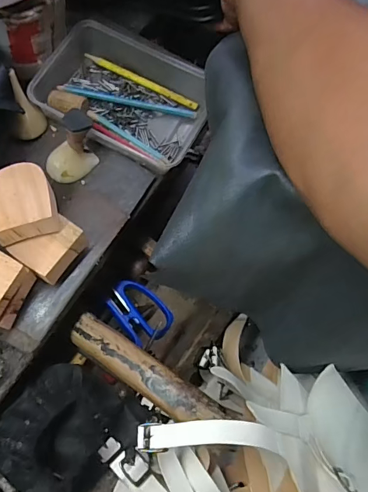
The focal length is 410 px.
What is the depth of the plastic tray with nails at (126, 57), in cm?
43.1
